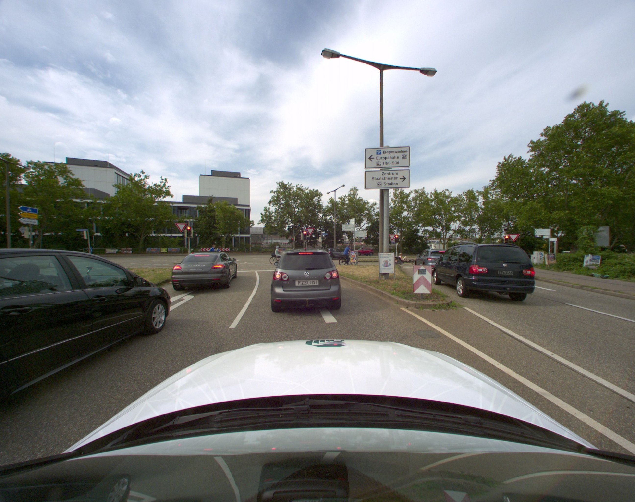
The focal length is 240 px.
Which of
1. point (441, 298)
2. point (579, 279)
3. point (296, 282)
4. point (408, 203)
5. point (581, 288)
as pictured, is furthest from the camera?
point (408, 203)

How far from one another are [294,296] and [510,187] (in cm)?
4293

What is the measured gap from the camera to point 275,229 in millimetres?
43166

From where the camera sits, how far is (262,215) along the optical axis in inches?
1715

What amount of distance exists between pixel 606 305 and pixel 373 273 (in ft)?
26.5

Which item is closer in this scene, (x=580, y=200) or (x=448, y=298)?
(x=448, y=298)

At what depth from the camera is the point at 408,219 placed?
5034 centimetres

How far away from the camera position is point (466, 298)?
7250mm

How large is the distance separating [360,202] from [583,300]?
39010 mm

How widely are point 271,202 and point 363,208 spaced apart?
17.3 metres

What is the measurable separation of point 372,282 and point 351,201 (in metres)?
36.4

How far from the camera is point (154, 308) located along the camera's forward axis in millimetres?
4344

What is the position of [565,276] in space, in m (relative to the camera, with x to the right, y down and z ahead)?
(14.08, 1.56, 13.76)

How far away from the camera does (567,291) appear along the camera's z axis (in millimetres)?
9302

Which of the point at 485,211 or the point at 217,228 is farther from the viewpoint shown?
the point at 485,211

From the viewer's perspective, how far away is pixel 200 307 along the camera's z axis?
20.7 ft

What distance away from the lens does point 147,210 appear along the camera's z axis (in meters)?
35.9

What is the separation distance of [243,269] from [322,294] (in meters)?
12.9

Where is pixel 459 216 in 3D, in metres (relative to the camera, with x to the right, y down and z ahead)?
(30.40, -7.22, 52.40)

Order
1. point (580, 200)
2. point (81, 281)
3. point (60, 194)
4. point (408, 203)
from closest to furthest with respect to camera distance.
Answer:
point (81, 281), point (580, 200), point (60, 194), point (408, 203)

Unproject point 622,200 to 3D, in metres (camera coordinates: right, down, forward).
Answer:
(37.48, -6.04, 29.65)

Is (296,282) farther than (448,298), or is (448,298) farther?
(448,298)

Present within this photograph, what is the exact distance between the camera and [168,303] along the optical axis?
4.88 m
